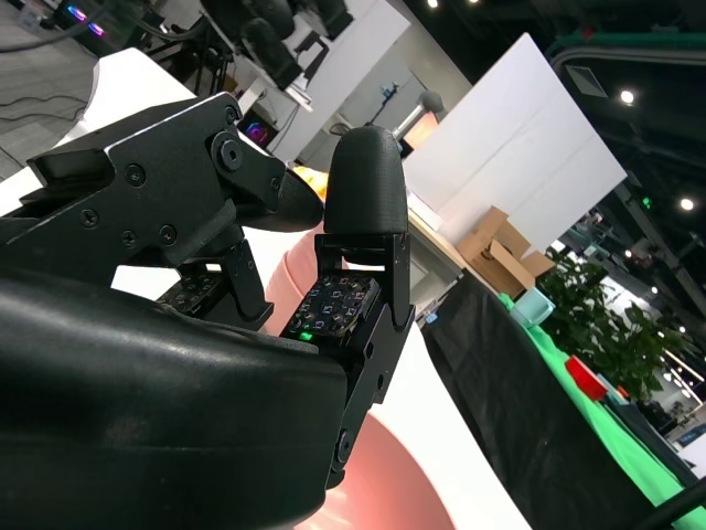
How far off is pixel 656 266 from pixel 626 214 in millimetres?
731

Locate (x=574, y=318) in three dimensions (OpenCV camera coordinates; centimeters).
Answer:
(172.9, 39.8, 343.5)

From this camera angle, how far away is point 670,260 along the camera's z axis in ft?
15.381

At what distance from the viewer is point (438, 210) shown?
216.7 centimetres

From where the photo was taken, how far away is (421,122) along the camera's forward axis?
228.8 cm

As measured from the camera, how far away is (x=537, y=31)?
4.215 meters

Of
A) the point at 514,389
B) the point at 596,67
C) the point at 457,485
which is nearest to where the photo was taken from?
the point at 457,485

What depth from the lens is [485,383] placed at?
38.09 inches

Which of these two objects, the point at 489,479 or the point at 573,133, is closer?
the point at 489,479

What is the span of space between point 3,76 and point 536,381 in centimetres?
230.0

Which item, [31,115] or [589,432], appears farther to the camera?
[31,115]

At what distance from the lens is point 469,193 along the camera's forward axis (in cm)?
216.9

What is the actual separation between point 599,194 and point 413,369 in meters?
2.162

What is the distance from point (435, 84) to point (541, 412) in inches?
167.32

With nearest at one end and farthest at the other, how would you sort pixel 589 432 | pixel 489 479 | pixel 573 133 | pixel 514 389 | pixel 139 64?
1. pixel 489 479
2. pixel 139 64
3. pixel 589 432
4. pixel 514 389
5. pixel 573 133

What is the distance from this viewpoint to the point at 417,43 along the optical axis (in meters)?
4.312

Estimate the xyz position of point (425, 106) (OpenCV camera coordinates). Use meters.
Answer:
(0.356, -0.836, 2.244)

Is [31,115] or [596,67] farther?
[596,67]

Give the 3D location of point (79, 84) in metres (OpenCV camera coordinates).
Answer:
(-1.489, -0.991, 2.317)

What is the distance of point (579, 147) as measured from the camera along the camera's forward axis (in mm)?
2187

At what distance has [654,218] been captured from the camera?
4.550m

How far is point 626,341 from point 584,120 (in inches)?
74.77

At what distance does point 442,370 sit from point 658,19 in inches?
133.38
